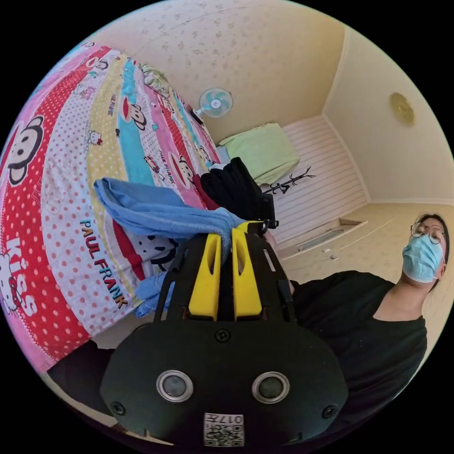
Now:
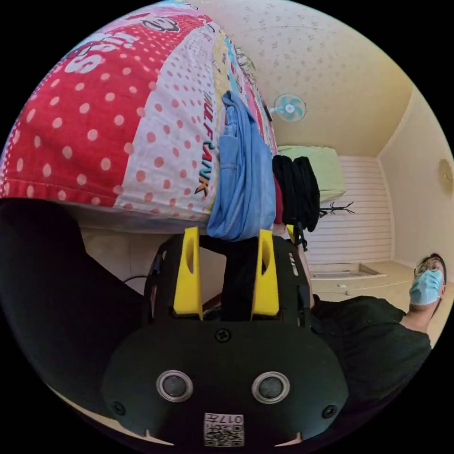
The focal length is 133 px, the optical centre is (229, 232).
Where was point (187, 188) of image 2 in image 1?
[114, 307]
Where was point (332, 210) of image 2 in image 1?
[292, 181]
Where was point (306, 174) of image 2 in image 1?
[239, 178]
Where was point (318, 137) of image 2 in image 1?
[256, 118]
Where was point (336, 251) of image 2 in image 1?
[311, 217]
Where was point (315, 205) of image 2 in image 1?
[258, 206]
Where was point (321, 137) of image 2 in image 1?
[259, 116]
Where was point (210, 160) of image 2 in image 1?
[115, 278]
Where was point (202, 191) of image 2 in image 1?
[123, 300]
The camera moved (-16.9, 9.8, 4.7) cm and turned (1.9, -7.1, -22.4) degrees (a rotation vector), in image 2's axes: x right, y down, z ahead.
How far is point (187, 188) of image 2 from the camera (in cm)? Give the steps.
Same point in image 1: (114, 307)
Lens distortion: too large to triangulate
Estimated depth ≈ 13.0 cm
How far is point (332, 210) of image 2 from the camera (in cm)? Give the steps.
Same point in image 1: (292, 181)
Lens distortion: too large to triangulate
Estimated depth ≈ 184.1 cm
